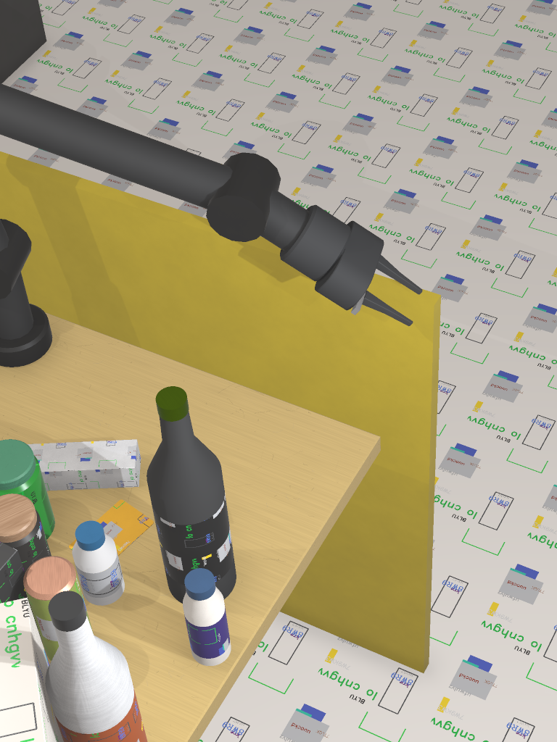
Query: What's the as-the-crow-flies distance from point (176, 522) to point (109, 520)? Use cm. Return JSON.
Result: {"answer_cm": 22}
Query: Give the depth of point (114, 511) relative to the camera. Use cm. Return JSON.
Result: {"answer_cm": 168}
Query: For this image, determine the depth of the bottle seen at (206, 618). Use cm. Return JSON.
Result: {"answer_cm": 147}
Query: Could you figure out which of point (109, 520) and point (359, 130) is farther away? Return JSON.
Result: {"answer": "point (359, 130)"}
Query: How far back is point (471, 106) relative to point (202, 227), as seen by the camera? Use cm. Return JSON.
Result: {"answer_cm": 147}
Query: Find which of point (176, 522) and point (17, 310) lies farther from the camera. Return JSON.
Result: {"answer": "point (17, 310)"}
